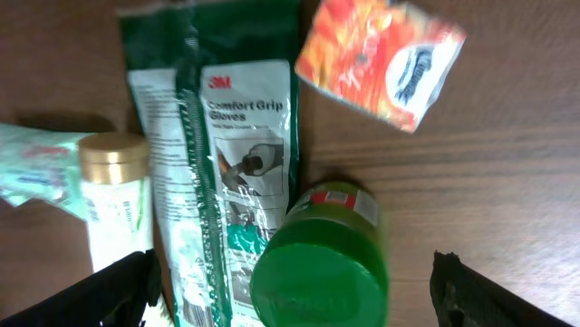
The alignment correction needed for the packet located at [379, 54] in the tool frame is 0.048 m right and 0.059 m up.
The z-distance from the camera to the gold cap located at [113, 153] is 0.209 m.
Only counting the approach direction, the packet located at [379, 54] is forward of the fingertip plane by 0.092 m.
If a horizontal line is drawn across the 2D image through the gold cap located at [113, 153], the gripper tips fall below it.
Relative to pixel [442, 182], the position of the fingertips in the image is lower.
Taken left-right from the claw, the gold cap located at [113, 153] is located 0.125 m left.
